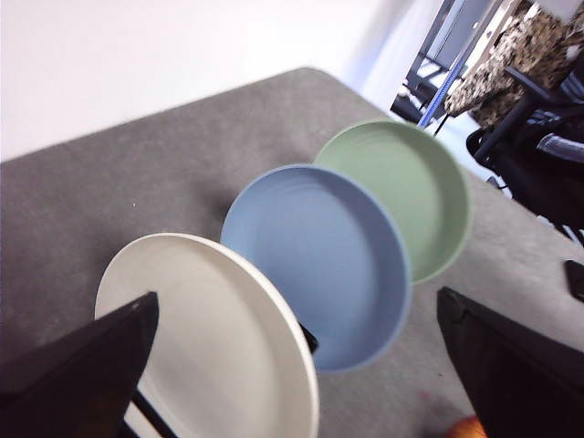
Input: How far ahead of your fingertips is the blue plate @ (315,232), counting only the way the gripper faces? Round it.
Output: It's 26 cm.
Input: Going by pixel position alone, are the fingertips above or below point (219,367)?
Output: In the picture, the fingertips are above point (219,367).
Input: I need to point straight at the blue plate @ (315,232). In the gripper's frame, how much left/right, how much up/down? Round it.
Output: It's 2 cm to the right and 8 cm down in the gripper's frame.
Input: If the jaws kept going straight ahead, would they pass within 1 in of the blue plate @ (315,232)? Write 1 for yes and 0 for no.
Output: 0
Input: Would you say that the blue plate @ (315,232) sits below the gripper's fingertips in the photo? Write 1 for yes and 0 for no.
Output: 0.
